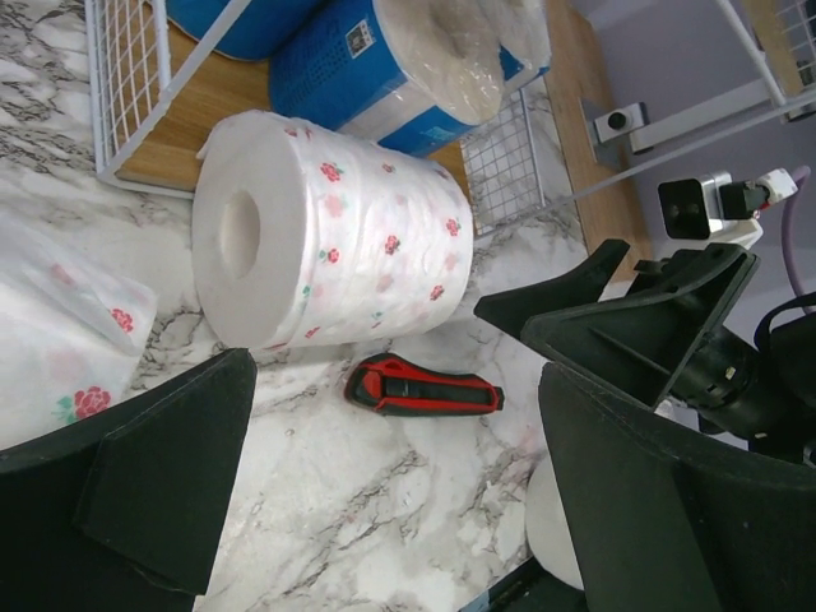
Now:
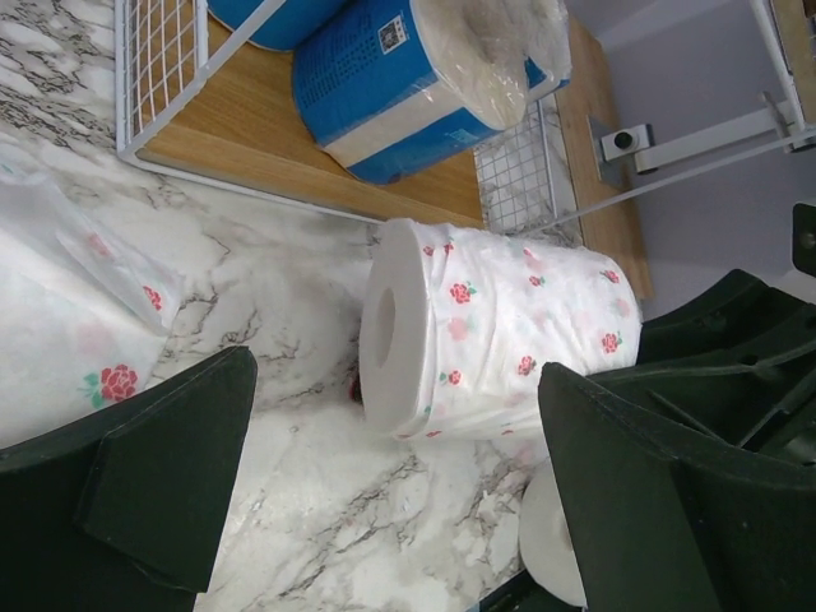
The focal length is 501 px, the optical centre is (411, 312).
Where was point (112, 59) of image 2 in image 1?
[87, 83]
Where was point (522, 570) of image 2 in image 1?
[530, 557]
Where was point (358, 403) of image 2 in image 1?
[353, 403]
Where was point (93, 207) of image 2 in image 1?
[77, 229]
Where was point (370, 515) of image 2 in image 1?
[371, 512]
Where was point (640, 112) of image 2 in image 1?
[634, 91]
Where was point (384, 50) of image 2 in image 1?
[353, 54]
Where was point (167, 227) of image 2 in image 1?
[152, 244]
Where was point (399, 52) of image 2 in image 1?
[367, 56]
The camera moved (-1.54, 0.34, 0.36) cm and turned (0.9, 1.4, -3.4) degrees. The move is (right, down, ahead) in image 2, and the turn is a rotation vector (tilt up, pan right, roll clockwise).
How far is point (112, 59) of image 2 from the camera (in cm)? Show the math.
In image 1: (87, 83)
Lens distortion: small
Without the rotation = (87, 83) rotated by (-0.9, -1.4, 3.4) degrees = (86, 70)
Shift in x = 86 - 112 = -26 px
Pixels from centre = 86 - 411 = -325 px
Depth = (focal length × move right - pixels from centre × move ahead) / shift = (501 × (-1.54) - (-325) × 0.36) / (-26) = (-771.54 - (-117)) / (-26) = -654.54 / (-26) = 25.2 cm
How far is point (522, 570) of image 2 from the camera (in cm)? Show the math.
In image 1: (530, 557)
Lens distortion: small
Without the rotation = (530, 557) rotated by (-0.9, -1.4, 3.4) degrees = (503, 572)
Shift in x = 503 - 522 = -19 px
Pixels from centre = 503 - 411 = 92 px
Depth = (focal length × move right - pixels from centre × move ahead) / shift = (501 × (-1.54) - 92 × 0.36) / (-19) = (-771.54 - 33.12) / (-19) = -804.66 / (-19) = 42.4 cm
